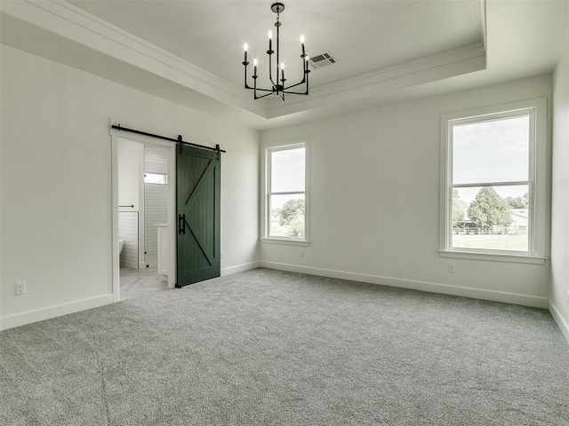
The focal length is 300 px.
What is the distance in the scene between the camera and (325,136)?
5328 millimetres

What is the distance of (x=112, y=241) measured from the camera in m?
3.82

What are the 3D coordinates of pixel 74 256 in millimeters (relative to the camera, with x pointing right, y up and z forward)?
(-2436, -500, 3449)

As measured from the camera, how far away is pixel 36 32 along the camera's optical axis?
108 inches

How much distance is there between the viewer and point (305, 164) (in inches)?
220

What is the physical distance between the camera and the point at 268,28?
128 inches

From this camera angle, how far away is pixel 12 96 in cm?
298

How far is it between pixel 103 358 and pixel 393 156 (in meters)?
4.38

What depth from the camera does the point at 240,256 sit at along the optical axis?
5797mm

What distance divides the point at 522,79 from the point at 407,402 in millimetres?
4073

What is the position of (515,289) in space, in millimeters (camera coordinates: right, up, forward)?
(2912, -971, 3758)

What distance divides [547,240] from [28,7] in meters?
5.87

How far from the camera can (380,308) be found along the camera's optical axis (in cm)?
360

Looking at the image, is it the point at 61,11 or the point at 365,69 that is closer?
the point at 61,11

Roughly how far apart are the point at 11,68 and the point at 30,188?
47.1 inches

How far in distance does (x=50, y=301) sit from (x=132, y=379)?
1921mm

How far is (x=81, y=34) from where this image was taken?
295 cm

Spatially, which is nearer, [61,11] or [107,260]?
[61,11]

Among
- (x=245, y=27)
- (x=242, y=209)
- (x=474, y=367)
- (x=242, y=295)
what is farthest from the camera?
(x=242, y=209)

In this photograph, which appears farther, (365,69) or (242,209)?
(242,209)

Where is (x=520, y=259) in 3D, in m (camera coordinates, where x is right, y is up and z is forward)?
(2.95, -0.58, 3.72)

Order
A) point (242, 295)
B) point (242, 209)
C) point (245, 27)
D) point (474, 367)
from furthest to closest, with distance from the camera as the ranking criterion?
point (242, 209), point (242, 295), point (245, 27), point (474, 367)

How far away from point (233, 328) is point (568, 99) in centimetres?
385
